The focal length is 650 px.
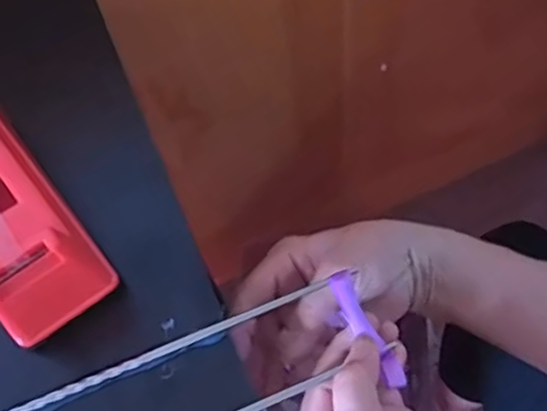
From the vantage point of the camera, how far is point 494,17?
83.9cm

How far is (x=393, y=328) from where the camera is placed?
0.36 metres

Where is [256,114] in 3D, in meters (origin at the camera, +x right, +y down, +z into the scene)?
(-0.019, -0.110, 0.804)

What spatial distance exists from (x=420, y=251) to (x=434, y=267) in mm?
13

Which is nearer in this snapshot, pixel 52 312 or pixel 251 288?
pixel 52 312

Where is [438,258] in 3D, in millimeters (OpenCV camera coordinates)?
(105, 34, 404)

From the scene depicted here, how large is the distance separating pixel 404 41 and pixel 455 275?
17.72 inches

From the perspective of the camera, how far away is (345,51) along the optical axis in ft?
2.48

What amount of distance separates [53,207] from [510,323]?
26.8cm

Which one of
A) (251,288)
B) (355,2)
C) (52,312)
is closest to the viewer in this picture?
(52,312)

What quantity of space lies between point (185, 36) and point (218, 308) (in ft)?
1.14

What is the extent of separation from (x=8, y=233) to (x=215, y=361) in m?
0.12

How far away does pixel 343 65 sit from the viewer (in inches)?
30.62

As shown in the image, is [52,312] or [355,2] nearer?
[52,312]

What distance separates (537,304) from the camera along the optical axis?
14.49 inches

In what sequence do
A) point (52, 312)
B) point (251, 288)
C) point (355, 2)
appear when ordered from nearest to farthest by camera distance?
1. point (52, 312)
2. point (251, 288)
3. point (355, 2)

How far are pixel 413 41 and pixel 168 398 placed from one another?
58.0 cm

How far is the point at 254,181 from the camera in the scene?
928mm

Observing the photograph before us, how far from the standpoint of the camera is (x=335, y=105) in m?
0.85

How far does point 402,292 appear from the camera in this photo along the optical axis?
1.330 ft

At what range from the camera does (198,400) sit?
0.34 m

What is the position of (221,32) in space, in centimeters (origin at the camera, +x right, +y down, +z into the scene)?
(-4.8, -16.7, 65.0)
